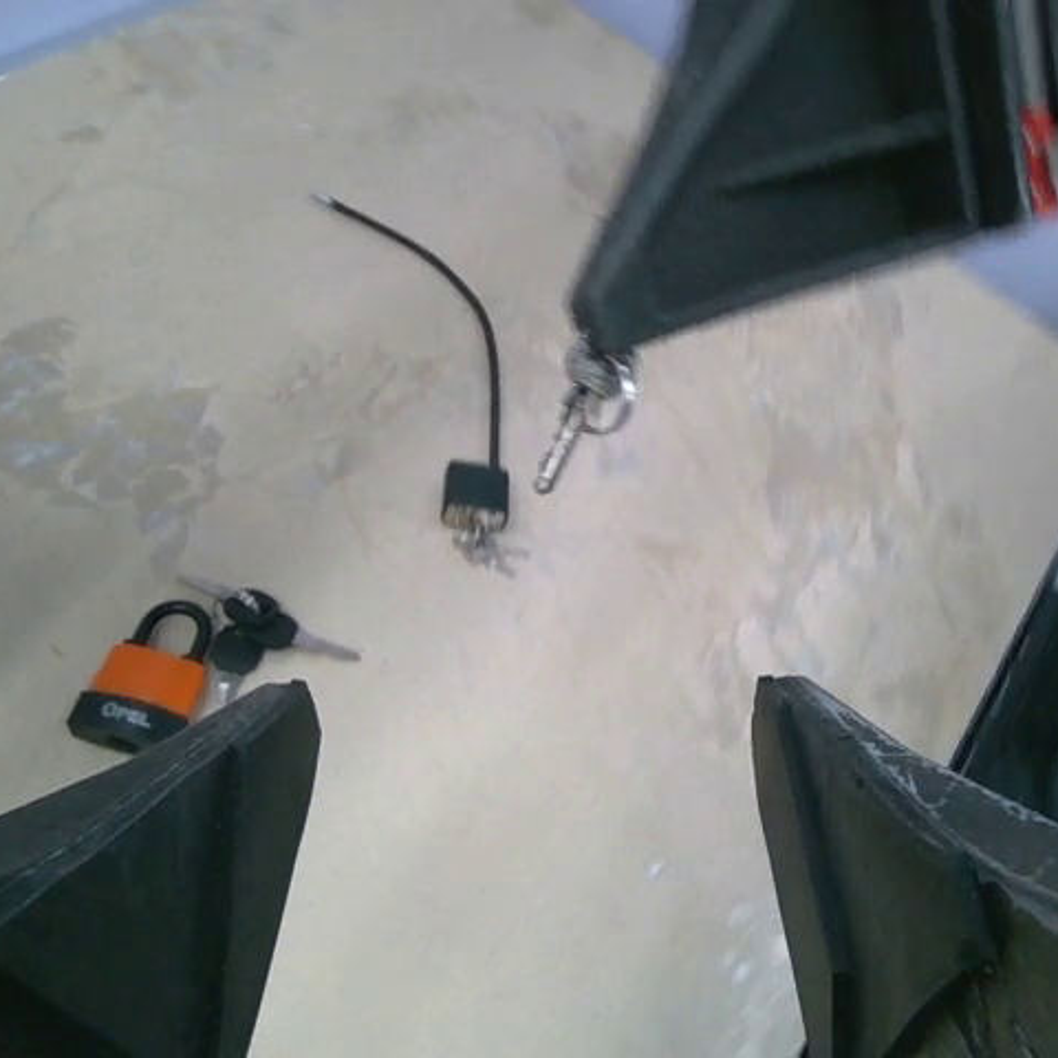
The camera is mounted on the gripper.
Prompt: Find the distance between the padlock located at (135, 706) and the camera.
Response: About 39.4 cm.

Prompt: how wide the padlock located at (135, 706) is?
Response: About 4.2 cm.

